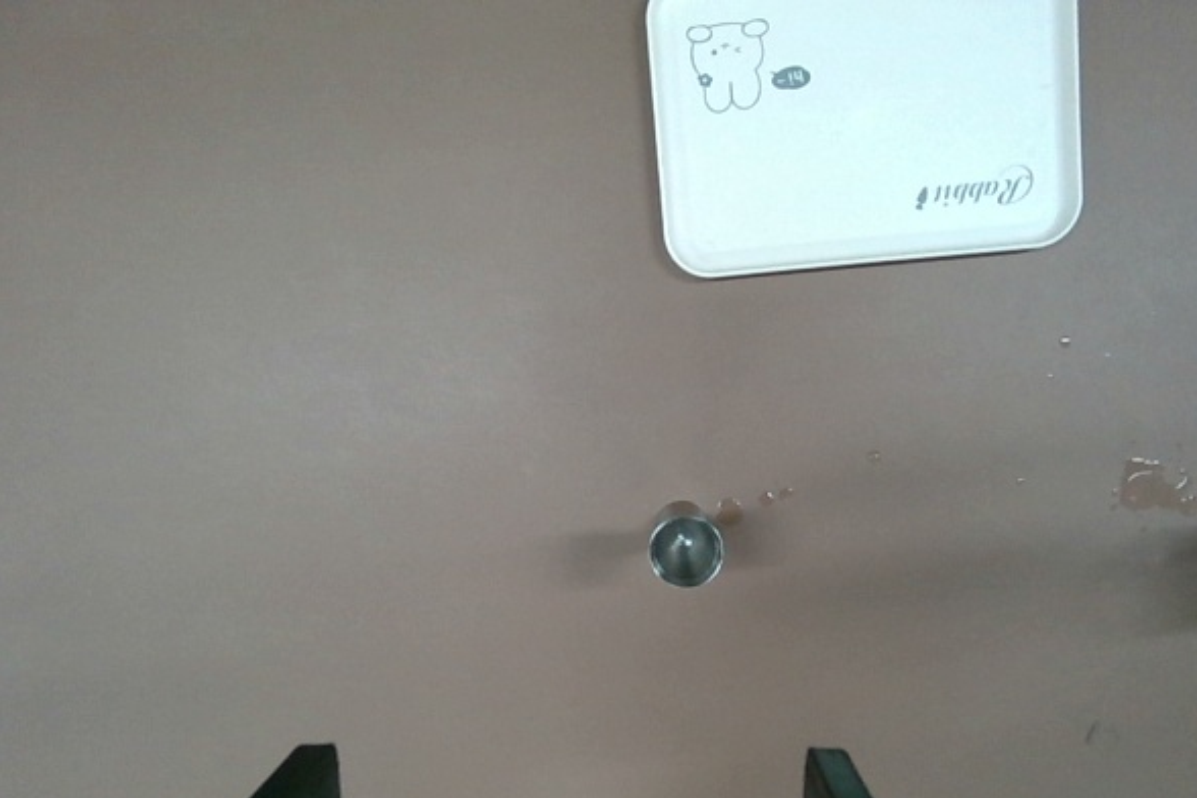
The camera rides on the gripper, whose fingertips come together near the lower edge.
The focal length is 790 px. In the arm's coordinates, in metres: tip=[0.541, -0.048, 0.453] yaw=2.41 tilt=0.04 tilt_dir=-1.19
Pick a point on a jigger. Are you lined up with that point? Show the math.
Jigger: at (685, 548)
Where the gripper would land: (629, 534)
Offset right in the picture ≈ 0.039 m
Offset up in the picture ≈ 0.004 m
Picture right, in the arm's axes = (cos(yaw), sin(yaw)) = (cos(2.41), sin(2.41)) = (-0.744, 0.668)
Picture up, in the arm's axes = (-sin(yaw), cos(yaw)) = (-0.668, -0.744)
Move = offset right × picture right + offset up × picture up = 0.039 × (-0.744, 0.668) + 0.004 × (-0.668, -0.744) = (-0.032, 0.023) m
New position = tip + move = (0.541, -0.048) + (-0.032, 0.023) = (0.509, -0.025) m
Distance to move = √((-0.032)² + 0.023²) = 0.039 m
Lined up (within 0.02 m)? 0.039 ≥ 0.02, so no
